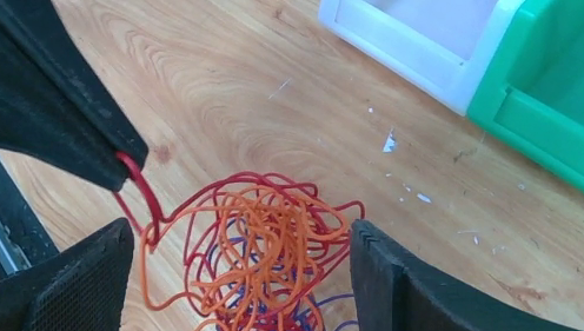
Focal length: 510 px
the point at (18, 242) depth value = 17.2 in.
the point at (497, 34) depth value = 10.2 in.
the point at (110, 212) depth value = 15.4 in.
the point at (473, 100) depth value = 11.1 in.
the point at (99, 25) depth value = 18.4 in.
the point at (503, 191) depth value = 11.8 in.
